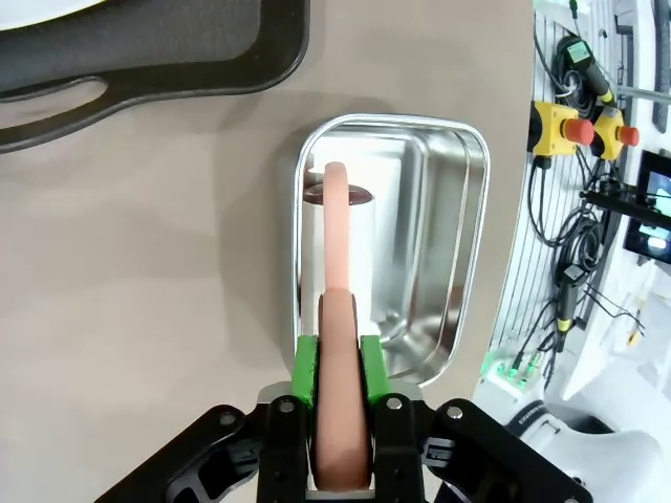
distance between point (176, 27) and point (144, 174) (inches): 3.2
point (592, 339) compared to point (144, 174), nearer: point (144, 174)
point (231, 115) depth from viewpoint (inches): 7.7
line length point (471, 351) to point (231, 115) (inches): 12.7
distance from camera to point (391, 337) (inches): 11.8
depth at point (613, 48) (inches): 22.2
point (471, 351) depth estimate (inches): 14.8
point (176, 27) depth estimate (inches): 6.4
